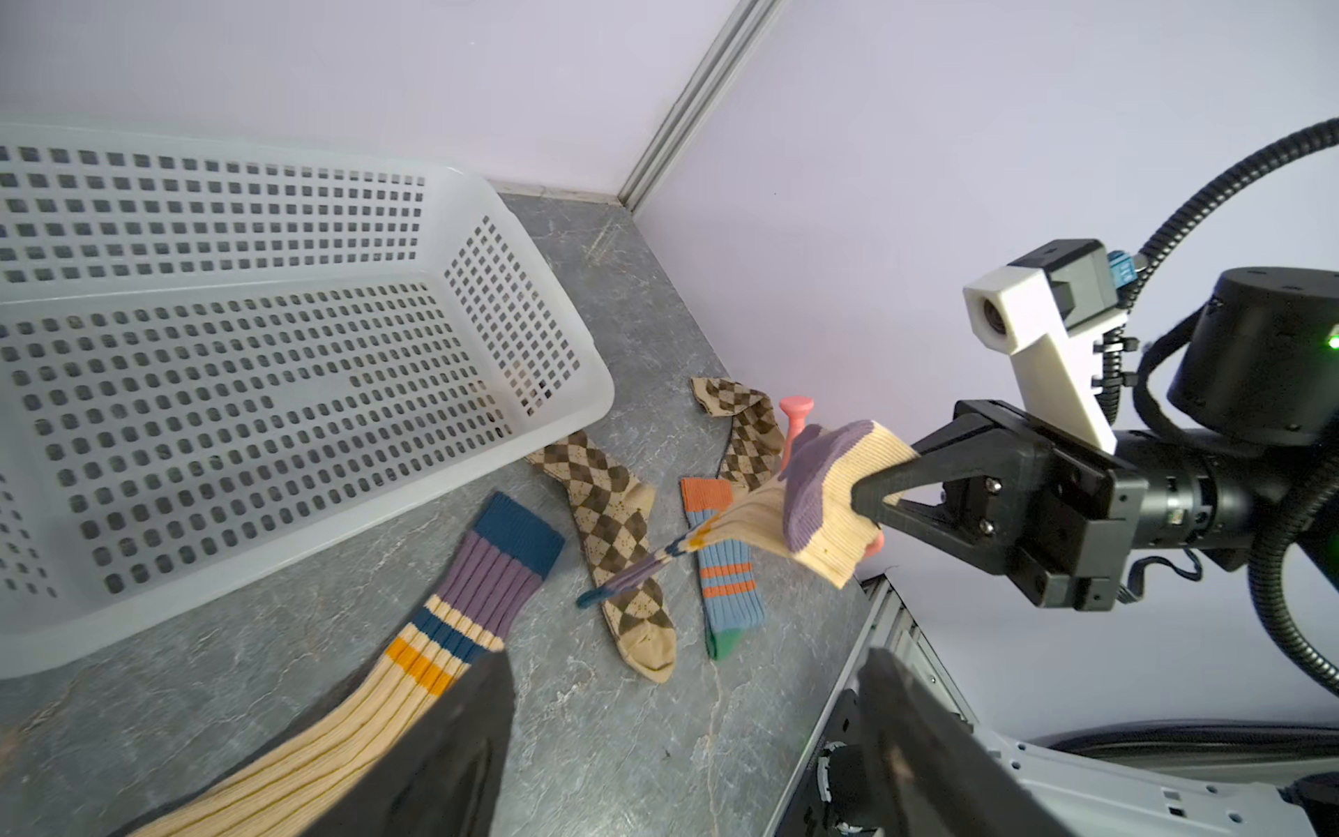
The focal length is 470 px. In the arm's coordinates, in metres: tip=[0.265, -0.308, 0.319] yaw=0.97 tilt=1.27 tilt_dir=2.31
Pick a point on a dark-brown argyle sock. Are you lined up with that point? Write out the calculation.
Dark-brown argyle sock: at (611, 498)
Spot straight below the gripper: (370, 795)
Error right in the picture ≈ 0.129 m
Error up in the picture ≈ 0.228 m
Picture right, in the arm's axes = (cos(yaw), sin(yaw)) = (cos(0.97), sin(0.97)) = (0.565, 0.825)
Picture up, in the arm's axes = (-sin(yaw), cos(yaw)) = (-0.825, 0.565)
Move = error right × picture right + error up × picture up = 0.129 × (0.565, 0.825) + 0.228 × (-0.825, 0.565) = (-0.115, 0.235) m
Goal = tip + move = (0.265, -0.308) + (-0.115, 0.235) = (0.150, -0.073) m
Length of the move = √((-0.115)² + 0.235²) = 0.262 m
Lined up (within 0.02 m)? 0.262 ≥ 0.02, so no
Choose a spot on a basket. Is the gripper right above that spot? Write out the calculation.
Basket: at (295, 335)
Spot straight below the gripper: (370, 795)
Error right in the picture ≈ -0.160 m
Error up in the picture ≈ 0.260 m
Picture right, in the arm's axes = (cos(yaw), sin(yaw)) = (cos(0.97), sin(0.97)) = (0.565, 0.825)
Picture up, in the arm's axes = (-sin(yaw), cos(yaw)) = (-0.825, 0.565)
Move = error right × picture right + error up × picture up = -0.160 × (0.565, 0.825) + 0.260 × (-0.825, 0.565) = (-0.305, 0.015) m
Goal = tip + move = (0.265, -0.308) + (-0.305, 0.015) = (-0.040, -0.293) m
Length of the move = √((-0.305)² + 0.015²) = 0.305 m
Lined up (within 0.02 m)? 0.305 ≥ 0.02, so no
